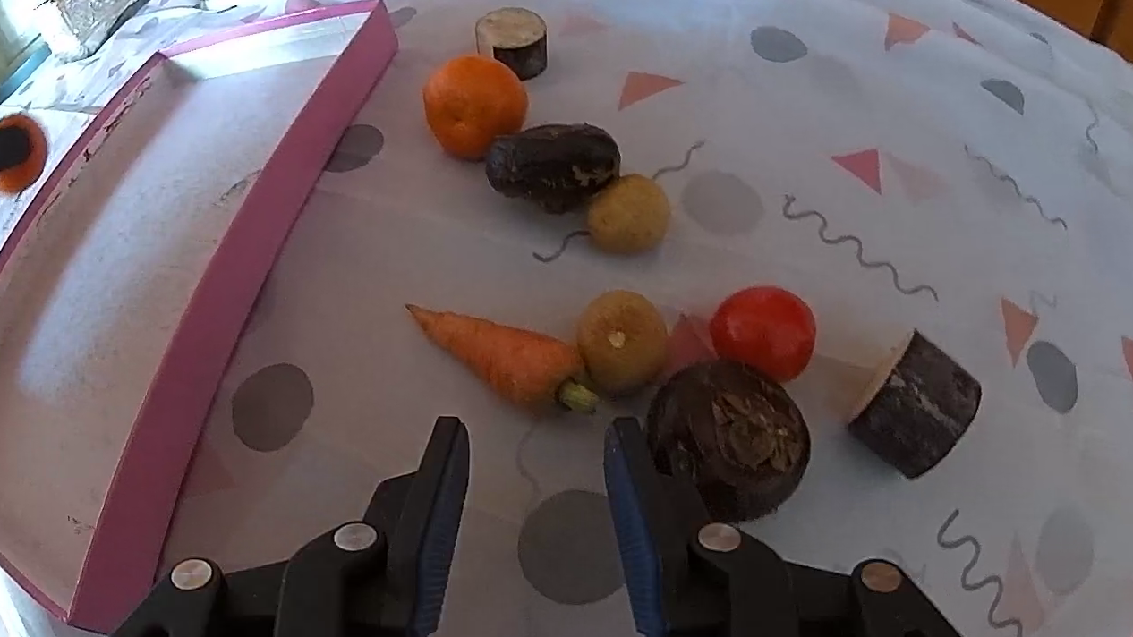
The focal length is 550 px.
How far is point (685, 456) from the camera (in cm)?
12.4
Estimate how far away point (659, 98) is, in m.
0.231
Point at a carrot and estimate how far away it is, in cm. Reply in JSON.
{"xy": [534, 370], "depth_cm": 14.0}
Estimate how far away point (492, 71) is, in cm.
19.5
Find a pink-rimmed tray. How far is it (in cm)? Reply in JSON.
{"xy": [97, 338], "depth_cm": 18.2}
